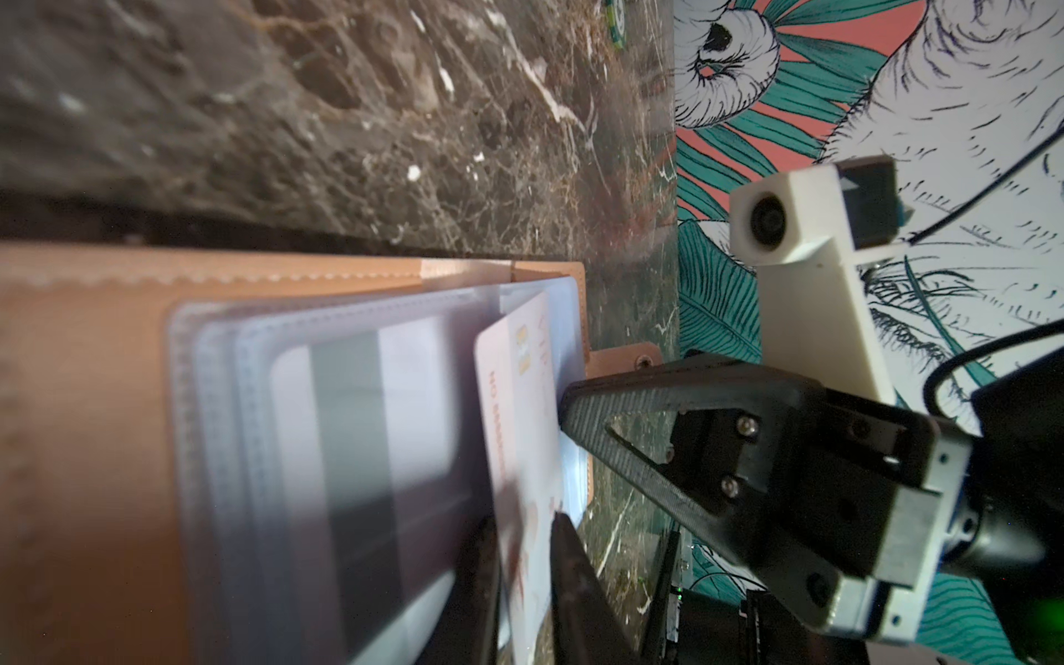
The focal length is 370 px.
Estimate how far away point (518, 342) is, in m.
0.105
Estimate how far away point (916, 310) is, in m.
0.485
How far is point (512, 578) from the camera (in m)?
0.094
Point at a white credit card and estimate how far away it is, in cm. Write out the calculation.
Position in the image: (518, 438)
Edge pixels: (510, 312), (537, 633)
Apparent span = √((537 - 510)² + (633 - 312)²) = 322 px
Physical span ≈ 8.9 cm
Depth = focal length · physical span / apparent span = 370 · 8.9 / 322 = 10.2 cm
